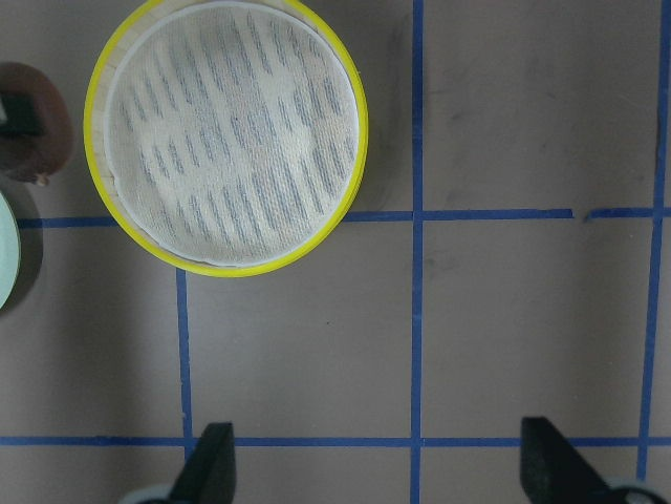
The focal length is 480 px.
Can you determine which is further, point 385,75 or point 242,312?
point 242,312

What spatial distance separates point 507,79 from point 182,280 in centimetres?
38.3

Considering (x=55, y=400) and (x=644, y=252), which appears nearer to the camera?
(x=644, y=252)

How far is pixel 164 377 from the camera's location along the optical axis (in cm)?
51.7

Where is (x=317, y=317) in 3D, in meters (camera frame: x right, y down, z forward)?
(-0.026, 0.071, 0.504)

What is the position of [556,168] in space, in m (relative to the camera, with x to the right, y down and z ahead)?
(0.212, -0.079, 0.479)

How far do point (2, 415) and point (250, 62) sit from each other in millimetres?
467

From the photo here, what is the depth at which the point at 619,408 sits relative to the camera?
504 millimetres

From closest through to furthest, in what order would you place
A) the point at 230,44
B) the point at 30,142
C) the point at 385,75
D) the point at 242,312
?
the point at 30,142 < the point at 230,44 < the point at 385,75 < the point at 242,312

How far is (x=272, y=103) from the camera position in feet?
1.30

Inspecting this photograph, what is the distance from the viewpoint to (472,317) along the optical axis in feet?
1.64

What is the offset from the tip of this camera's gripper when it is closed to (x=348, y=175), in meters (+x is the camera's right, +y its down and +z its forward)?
(-0.005, -0.120, 0.238)

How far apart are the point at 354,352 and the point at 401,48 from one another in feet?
1.01

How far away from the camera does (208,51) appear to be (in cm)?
39.3

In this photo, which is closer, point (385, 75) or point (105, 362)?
point (385, 75)

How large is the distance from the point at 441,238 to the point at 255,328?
0.21 metres

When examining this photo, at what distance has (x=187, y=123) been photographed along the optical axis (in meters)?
0.40

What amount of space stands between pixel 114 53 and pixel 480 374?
0.44 meters

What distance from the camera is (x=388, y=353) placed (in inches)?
19.91

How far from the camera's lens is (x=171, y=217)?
1.340 feet

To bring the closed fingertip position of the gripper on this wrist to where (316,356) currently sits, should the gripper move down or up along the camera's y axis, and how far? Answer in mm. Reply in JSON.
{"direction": "down", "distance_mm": 53}

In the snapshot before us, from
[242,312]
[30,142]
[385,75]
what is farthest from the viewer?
[242,312]

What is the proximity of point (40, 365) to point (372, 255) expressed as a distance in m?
0.38

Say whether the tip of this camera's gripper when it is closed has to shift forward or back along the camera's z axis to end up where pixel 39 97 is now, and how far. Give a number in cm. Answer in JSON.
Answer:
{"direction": "forward", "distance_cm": 12.5}

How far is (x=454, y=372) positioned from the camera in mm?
505

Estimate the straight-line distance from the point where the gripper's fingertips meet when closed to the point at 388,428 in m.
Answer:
0.38

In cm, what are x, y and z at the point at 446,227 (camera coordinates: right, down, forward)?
(10.5, -2.2, 48.9)
